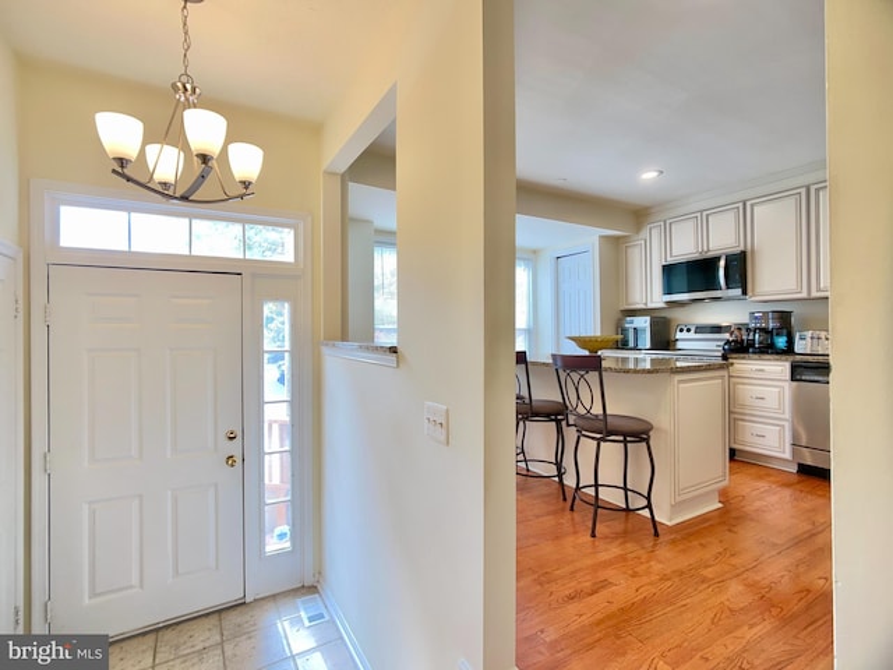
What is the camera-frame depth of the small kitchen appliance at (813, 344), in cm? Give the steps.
Edges: (794, 342), (829, 342)
Actual size parallel to the image plane ≈ 31.3 cm
Size in the image = 829 - 794 = 35 px
Focal length ≈ 410 px
Distance from the camera = focal length · actual size / size in the image = 410 · 31.3 / 35 = 366.7 cm
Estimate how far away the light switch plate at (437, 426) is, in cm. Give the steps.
Edges: (437, 403), (437, 442)
Actual size parallel to the image plane ≈ 12.3 cm
Size in the image = 442 - 403 = 39 px
Distance from the camera = focal length · actual size / size in the image = 410 · 12.3 / 39 = 129.3 cm
